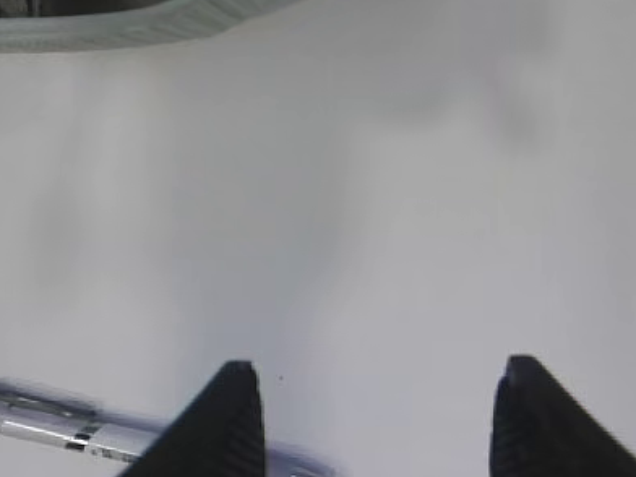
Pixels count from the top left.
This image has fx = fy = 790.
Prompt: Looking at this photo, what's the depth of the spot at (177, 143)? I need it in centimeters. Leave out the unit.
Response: 29

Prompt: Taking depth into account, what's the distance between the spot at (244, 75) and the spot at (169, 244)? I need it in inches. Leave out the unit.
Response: 3

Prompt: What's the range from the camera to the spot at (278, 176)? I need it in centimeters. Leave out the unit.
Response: 29

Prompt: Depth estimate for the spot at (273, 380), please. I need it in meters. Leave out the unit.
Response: 0.29

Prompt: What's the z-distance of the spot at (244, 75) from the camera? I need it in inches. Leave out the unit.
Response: 11

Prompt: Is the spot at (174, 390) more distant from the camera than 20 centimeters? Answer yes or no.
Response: yes

